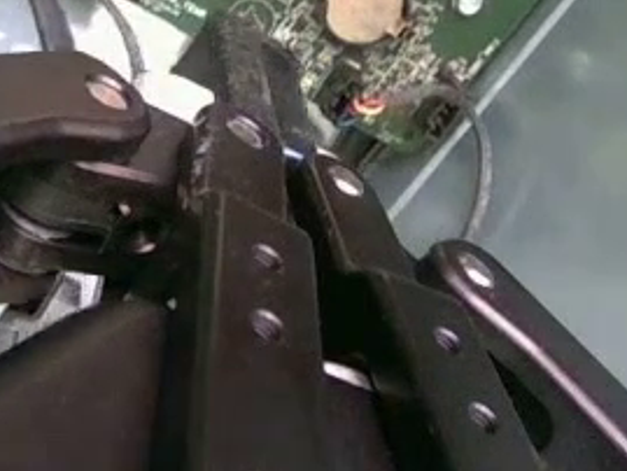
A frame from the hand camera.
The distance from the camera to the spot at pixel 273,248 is 9.7 centimetres.
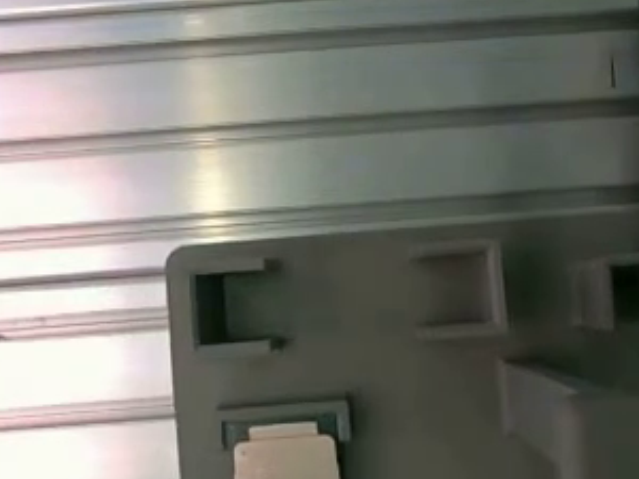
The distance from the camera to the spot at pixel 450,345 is 36.6 centimetres.
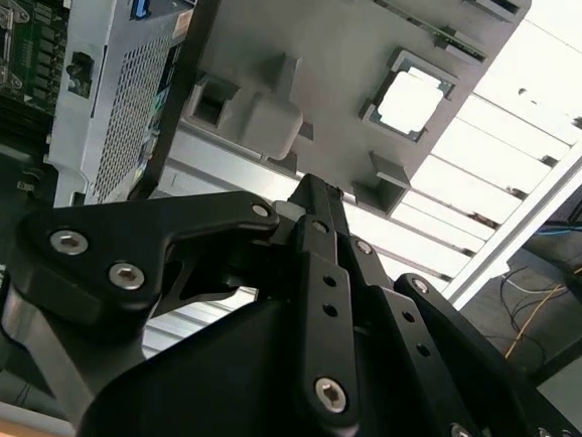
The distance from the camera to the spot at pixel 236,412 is 6.1 centimetres.
